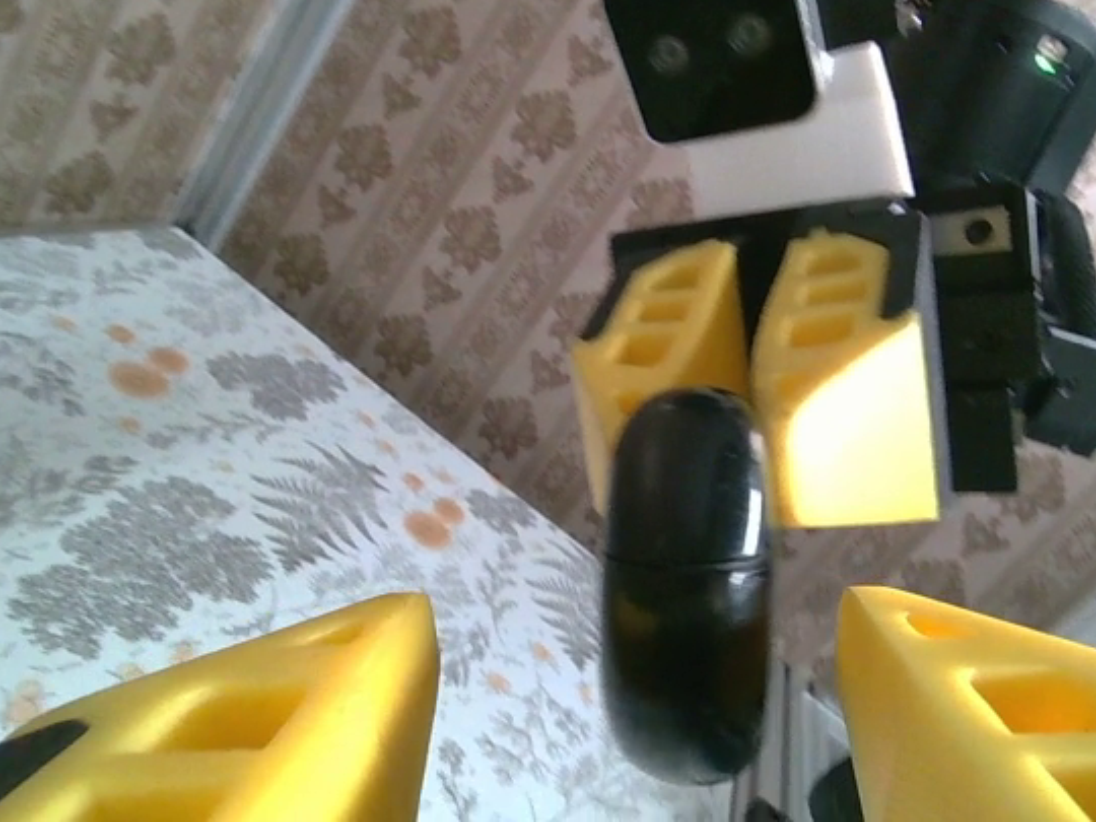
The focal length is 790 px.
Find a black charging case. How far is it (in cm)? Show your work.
Position in the image: (687, 559)
Opposite edges: (686, 388), (686, 782)
Span in the image = 782 − 388 = 394 px
True span ≈ 4.5 cm
Depth = focal length × true span / span in the image = 790 × 4.5 / 394 = 9.0 cm
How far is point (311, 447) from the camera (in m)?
0.628
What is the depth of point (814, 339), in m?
0.131
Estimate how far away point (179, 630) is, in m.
0.428
